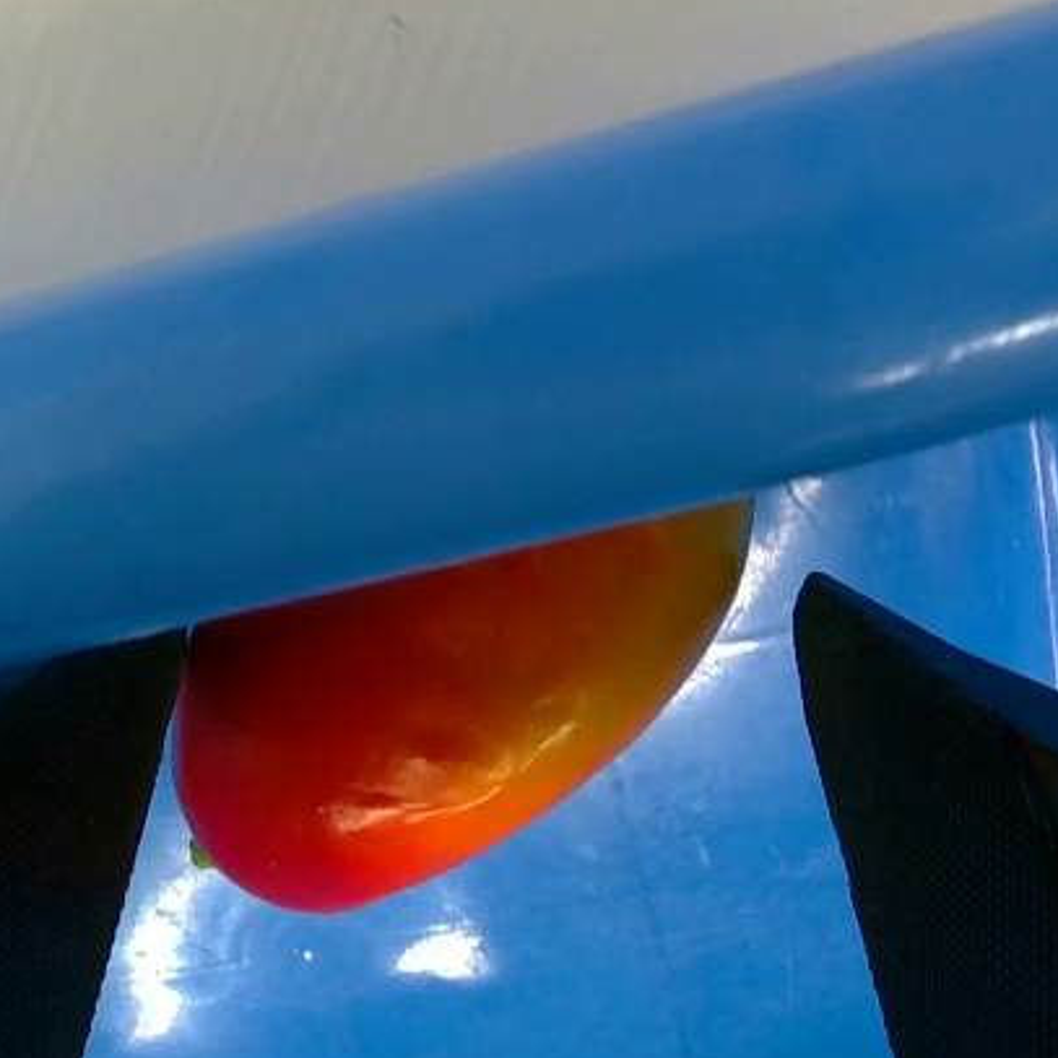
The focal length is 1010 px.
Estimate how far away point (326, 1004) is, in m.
0.231
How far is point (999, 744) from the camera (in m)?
0.089
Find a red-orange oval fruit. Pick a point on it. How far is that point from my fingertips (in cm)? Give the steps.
Where the fingertips would meet: at (476, 587), depth ≈ 14.9 cm
Red-orange oval fruit: at (435, 718), depth ≈ 12.9 cm
Forward = object depth - fingertip depth = 12.9 - 14.9 = -2.0 cm
Right of the fingertips ≈ -0.5 cm
Down from the fingertips ≈ 1.4 cm
Distance = √(forward² + right² + down²) = √((-2.0)² + (-0.5)² + 1.4²) = 2.5 cm
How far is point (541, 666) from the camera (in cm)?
13.0
